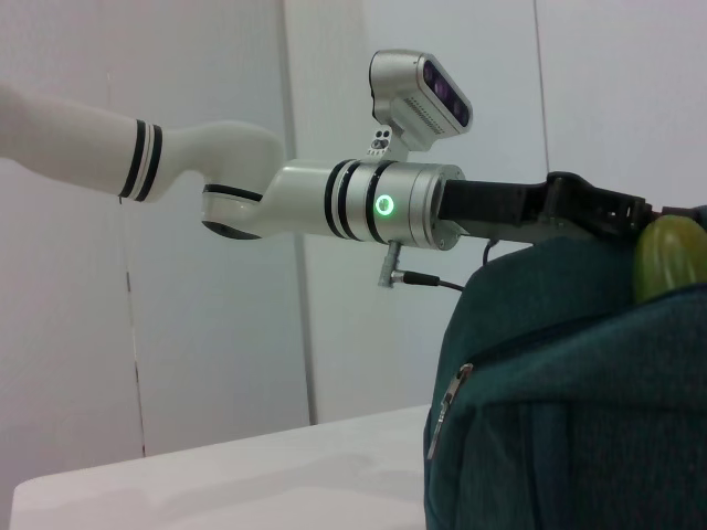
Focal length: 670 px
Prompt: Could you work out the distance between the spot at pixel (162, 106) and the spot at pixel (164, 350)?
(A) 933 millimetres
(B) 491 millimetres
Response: B

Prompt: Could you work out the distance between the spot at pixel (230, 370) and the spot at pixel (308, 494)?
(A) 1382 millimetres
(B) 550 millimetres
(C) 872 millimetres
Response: C

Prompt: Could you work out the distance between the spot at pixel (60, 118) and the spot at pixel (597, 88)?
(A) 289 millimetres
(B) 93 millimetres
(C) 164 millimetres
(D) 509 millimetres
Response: D

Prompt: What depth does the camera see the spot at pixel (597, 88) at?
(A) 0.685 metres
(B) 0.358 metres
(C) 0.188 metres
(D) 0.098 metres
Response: A

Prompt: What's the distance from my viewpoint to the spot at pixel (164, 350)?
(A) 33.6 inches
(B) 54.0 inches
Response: B

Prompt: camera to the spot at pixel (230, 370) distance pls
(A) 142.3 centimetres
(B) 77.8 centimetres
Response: A

